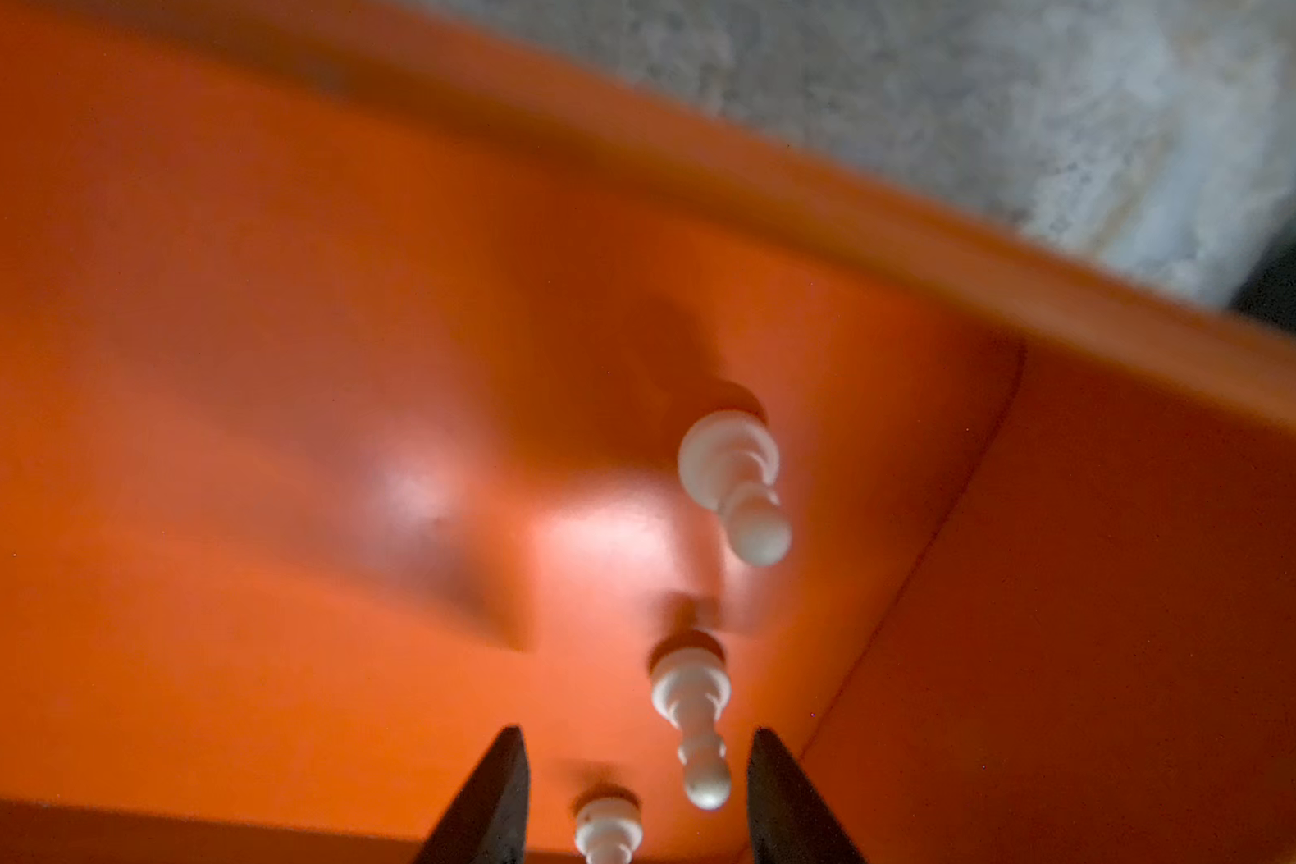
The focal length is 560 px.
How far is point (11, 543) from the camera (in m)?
0.089
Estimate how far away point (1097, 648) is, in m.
0.069
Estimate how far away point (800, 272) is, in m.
0.079
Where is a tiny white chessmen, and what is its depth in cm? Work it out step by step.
Location: (726, 449)
Edges: (697, 422), (790, 541)
Size in pixels = √((790 − 697)² + (541 − 422)²) = 151 px
Physical size ≈ 2.2 cm
Depth = focal length × physical size ÷ size in pixels = 560 × 2.2 ÷ 151 = 8.2 cm
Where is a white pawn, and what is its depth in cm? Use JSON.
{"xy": [687, 671], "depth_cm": 10.5}
